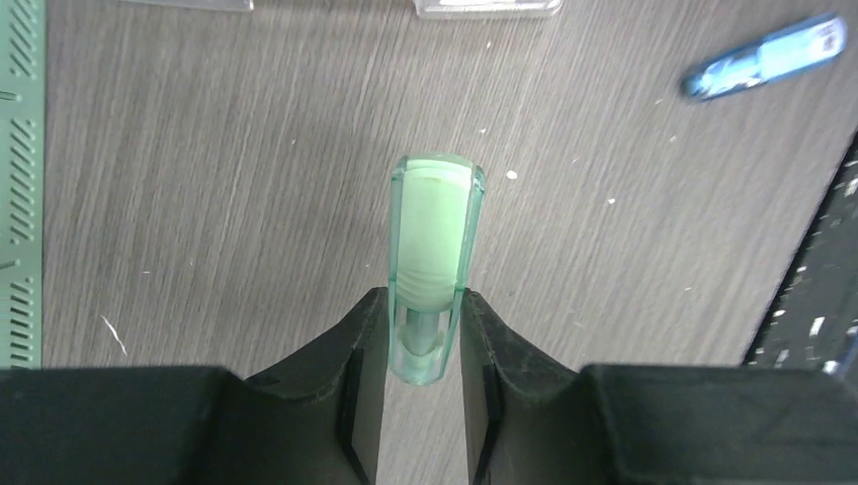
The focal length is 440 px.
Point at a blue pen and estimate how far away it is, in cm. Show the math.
Pixel: (802, 45)
Edge pixels: (758, 41), (773, 81)
Apparent size = sqrt((773 - 758)**2 + (81 - 41)**2) = 43 px
True size ~ 2.4 cm
Depth = focal length * true size / apparent size = 440 * 2.4 / 43 = 24.6 cm
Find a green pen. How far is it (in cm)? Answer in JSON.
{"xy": [436, 182], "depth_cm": 11.9}
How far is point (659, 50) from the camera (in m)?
0.24
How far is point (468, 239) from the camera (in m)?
0.13
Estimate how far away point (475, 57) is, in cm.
23.3
